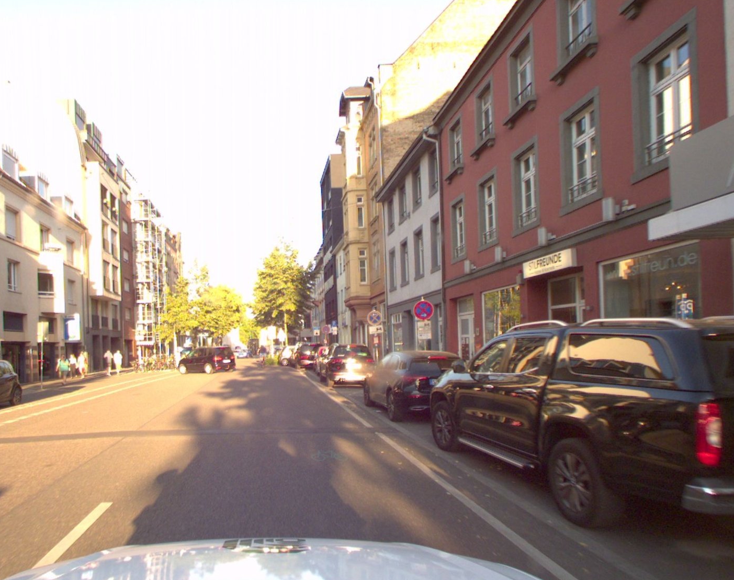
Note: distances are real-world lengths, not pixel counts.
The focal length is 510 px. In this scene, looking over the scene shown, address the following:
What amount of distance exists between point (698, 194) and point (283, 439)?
650 centimetres

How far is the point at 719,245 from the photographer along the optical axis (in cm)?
904

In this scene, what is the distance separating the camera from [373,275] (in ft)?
109

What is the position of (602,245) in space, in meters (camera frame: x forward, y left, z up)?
(11.68, -4.52, 0.81)

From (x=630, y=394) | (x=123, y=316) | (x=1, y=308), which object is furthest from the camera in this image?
(x=123, y=316)

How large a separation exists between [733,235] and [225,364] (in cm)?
2452

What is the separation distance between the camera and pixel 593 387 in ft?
15.2

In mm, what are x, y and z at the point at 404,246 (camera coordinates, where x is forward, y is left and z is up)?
(26765, -1538, 2047)

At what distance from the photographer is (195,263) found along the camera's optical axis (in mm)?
51808

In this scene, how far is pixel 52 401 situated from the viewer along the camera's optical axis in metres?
15.6

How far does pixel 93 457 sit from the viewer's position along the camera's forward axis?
250 inches

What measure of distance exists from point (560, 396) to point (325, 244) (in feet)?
174

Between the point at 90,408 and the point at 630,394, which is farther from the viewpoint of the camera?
the point at 90,408

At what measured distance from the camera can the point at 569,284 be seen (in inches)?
582

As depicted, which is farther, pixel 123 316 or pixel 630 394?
pixel 123 316

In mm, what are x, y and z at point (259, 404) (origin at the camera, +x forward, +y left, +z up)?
(12926, 2896, -2972)

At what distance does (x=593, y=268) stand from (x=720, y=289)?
3.01m

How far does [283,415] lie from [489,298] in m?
8.94

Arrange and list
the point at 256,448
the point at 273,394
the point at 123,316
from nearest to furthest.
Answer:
1. the point at 256,448
2. the point at 273,394
3. the point at 123,316

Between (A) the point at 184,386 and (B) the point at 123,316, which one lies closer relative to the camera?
(A) the point at 184,386

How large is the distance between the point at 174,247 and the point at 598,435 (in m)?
72.6

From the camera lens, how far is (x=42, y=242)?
2788cm

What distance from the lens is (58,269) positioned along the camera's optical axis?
89.6ft
